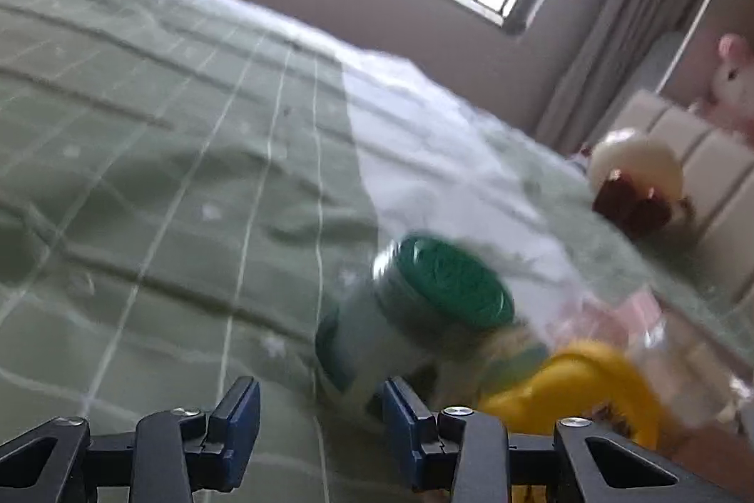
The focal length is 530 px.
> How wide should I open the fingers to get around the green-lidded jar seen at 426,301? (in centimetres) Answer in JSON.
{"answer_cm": 4.9}
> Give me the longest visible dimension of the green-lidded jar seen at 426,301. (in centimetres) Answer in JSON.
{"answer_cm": 9.6}
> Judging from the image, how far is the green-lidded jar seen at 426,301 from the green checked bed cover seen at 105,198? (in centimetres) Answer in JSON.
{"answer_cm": 18.3}
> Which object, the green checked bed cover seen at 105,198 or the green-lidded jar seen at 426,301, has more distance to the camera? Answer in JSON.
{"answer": "green checked bed cover"}
